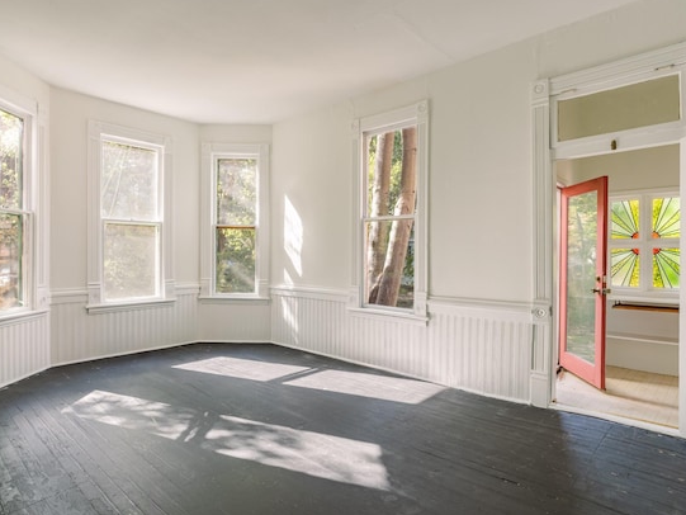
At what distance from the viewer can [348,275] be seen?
196 inches

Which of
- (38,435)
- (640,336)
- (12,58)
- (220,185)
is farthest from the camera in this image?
(220,185)

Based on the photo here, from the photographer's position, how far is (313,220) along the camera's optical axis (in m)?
5.32

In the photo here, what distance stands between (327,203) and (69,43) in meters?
2.93

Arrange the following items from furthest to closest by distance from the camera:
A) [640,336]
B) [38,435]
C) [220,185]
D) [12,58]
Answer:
1. [220,185]
2. [640,336]
3. [12,58]
4. [38,435]

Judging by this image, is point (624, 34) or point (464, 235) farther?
point (464, 235)

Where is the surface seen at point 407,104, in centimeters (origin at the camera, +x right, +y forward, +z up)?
(66, 436, 158)

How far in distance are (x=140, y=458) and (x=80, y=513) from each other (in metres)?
0.53

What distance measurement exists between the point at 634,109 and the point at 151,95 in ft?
15.3

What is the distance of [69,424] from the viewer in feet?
9.96

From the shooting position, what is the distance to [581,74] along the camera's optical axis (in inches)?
130

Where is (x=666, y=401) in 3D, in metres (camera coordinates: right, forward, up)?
(2.78, 3.72, -1.24)

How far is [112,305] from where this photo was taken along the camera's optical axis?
492 cm

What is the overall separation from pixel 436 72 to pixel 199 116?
307cm

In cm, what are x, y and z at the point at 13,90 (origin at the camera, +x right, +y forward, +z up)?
(-307, 385, 155)

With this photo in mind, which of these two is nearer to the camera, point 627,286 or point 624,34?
point 624,34

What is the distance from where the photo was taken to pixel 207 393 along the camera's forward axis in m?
3.73

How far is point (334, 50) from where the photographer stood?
3665 millimetres

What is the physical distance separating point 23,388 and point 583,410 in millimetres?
4797

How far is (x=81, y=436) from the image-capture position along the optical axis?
2.84 metres

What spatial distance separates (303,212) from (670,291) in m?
4.48

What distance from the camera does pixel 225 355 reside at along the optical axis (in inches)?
200

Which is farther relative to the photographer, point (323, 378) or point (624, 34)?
point (323, 378)
